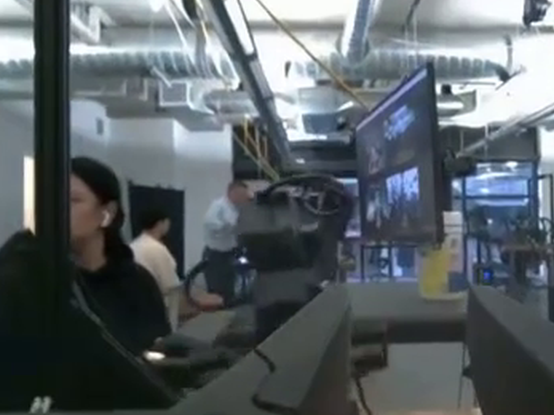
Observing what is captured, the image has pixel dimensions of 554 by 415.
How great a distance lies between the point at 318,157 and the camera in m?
5.18

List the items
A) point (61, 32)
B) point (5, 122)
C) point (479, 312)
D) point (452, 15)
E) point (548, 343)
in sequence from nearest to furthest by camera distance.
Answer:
1. point (548, 343)
2. point (479, 312)
3. point (61, 32)
4. point (452, 15)
5. point (5, 122)

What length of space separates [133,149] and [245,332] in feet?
14.39

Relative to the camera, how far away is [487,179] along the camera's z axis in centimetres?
510.8

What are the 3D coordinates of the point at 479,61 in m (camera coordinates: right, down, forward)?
(1.820, -1.321, 4.426)

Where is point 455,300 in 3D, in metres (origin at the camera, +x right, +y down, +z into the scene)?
(0.415, 0.217, 1.147)

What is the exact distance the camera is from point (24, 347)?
76.7 centimetres

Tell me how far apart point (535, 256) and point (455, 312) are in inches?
174.07

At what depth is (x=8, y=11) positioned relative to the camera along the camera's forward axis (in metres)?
4.41

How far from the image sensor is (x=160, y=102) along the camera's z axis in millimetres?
5327

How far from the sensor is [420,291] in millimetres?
1195

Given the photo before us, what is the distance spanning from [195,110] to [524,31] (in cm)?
316.0

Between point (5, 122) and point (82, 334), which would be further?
point (5, 122)

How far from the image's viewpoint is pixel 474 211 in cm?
509.4

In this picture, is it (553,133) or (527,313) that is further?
(553,133)

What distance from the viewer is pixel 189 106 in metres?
5.25

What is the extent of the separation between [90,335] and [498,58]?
4541mm

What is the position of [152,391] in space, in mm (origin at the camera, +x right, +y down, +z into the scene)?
(-175, 266, 779)

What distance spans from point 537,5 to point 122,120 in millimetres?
3879

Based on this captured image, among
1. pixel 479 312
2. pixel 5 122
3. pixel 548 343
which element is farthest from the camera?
pixel 5 122

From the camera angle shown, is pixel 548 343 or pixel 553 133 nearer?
pixel 548 343

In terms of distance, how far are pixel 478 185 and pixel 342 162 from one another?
1444 mm

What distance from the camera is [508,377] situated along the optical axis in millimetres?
78
